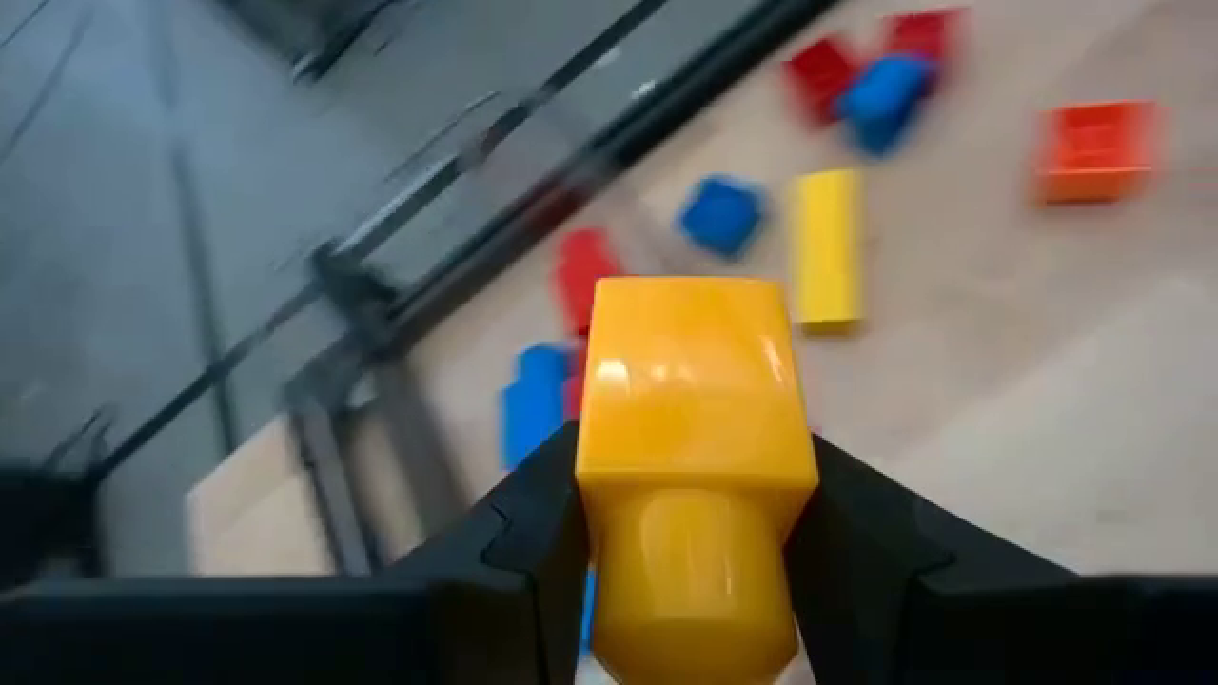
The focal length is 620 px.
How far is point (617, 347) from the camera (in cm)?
9.1
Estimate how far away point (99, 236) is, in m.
2.423
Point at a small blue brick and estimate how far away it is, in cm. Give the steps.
Pixel: (720, 215)
Edge pixels: (705, 248), (738, 181)
Apparent span = √((738 − 705)² + (248 − 181)²) = 75 px
Physical span ≈ 3.6 cm
Distance from the camera = focal length × physical span ÷ apparent span = 620 × 3.6 ÷ 75 = 29.8 cm
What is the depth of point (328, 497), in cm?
33.8
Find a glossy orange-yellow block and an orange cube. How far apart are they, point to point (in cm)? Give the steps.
Glossy orange-yellow block: pixel (695, 465), depth ≈ 8.0 cm
Orange cube: pixel (1093, 170), depth ≈ 23.2 cm
Offset in the image plane ≈ 19.1 cm
Depth offset = 23.2 − 8.0 = 15.2 cm
Distance = √(offset in the image plane² + depth offset²) = √(19.1² + 15.2²) = 24.4 cm
